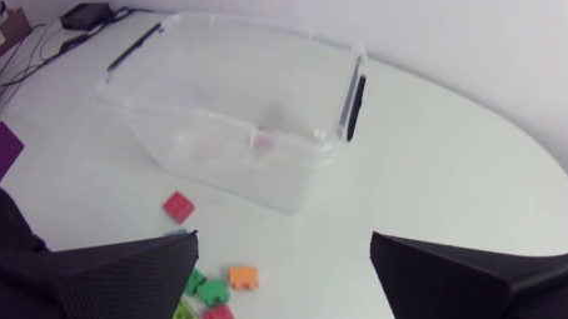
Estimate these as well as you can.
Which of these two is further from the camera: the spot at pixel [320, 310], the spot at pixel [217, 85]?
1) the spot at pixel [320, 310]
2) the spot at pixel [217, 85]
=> 2)
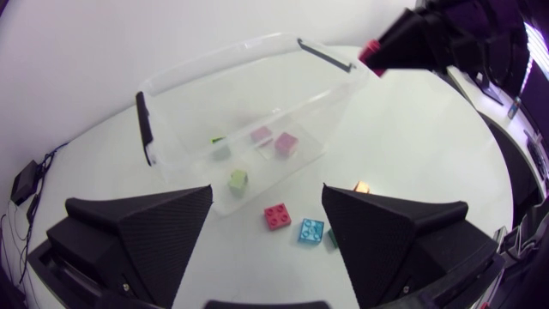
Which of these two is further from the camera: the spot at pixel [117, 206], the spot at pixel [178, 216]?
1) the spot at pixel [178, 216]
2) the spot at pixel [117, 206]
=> 1)
